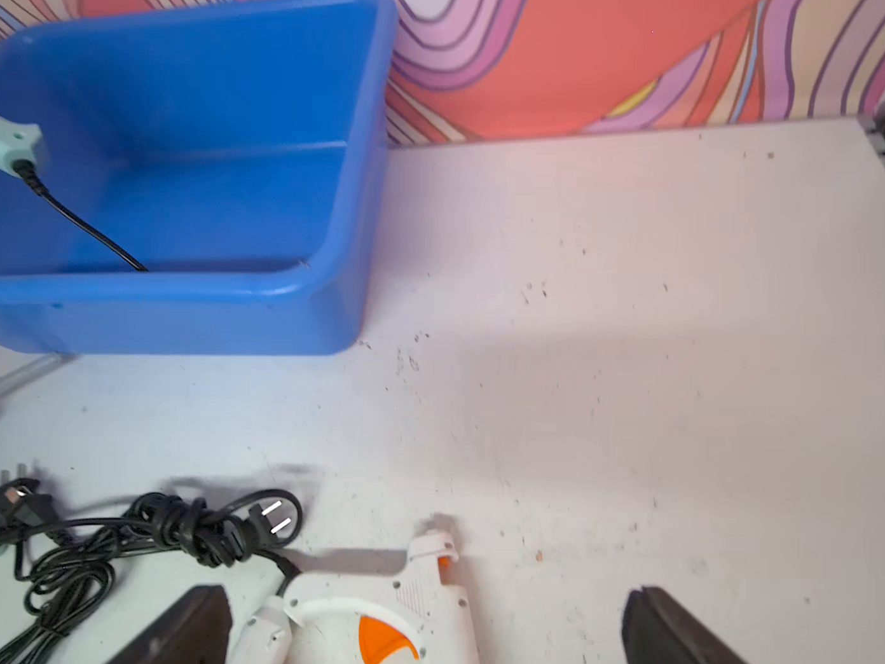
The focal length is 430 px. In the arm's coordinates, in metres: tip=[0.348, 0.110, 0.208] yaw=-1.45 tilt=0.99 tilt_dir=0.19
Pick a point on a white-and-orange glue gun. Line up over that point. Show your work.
White-and-orange glue gun: pixel (442, 621)
Spot straight below the gripper: (468, 626)
Offset right in the image ≈ -0.016 m
Offset up in the image ≈ 0.002 m
Image right, in the arm's axes = (cos(yaw), sin(yaw)) = (cos(-1.45), sin(-1.45)) = (0.121, -0.993)
Image up, in the arm's axes = (-sin(yaw), cos(yaw)) = (0.993, 0.121)
Move = offset right × image right + offset up × image up = -0.016 × (0.121, -0.993) + 0.002 × (0.993, 0.121) = (0.000, 0.016) m
Target = tip + move = (0.348, 0.110) + (0.000, 0.016) = (0.348, 0.126) m
Length of the move = √(0.000² + 0.016²) = 0.016 m
Lined up already (within 0.02 m)? 0.016 < 0.02, so yes
